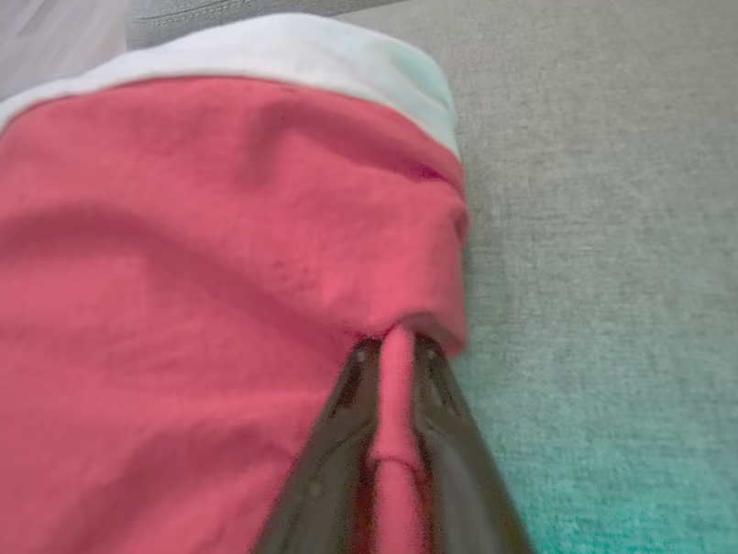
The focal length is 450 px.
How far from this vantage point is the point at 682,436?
0.086 metres

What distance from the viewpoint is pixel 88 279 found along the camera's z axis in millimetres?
101

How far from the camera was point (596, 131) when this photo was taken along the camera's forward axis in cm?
13.8

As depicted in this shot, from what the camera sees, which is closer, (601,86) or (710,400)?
(710,400)

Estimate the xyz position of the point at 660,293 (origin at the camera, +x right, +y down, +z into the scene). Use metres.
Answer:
(0.069, 0.004, 0.103)

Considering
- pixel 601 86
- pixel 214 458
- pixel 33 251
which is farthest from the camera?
pixel 601 86

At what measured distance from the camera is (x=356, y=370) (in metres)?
0.088

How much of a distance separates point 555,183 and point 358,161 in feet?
0.193

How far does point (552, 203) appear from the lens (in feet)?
0.414

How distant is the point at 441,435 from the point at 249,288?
2.04 inches

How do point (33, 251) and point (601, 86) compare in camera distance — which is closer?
point (33, 251)

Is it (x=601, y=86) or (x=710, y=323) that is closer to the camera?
(x=710, y=323)

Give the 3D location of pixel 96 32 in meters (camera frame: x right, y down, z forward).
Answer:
(-0.776, -0.695, 1.359)

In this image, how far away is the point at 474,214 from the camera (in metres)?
0.131

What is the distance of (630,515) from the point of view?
8.1 centimetres

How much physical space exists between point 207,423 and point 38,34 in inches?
74.83

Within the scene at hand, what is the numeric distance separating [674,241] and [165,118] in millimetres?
127

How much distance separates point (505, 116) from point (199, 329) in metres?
0.117

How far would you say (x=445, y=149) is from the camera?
11.3cm

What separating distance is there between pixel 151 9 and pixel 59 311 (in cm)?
41.8

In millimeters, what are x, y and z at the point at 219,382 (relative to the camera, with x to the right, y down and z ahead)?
(-30, 21, 92)

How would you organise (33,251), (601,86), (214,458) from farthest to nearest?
(601,86) > (33,251) > (214,458)

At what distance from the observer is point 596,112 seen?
5.64 inches
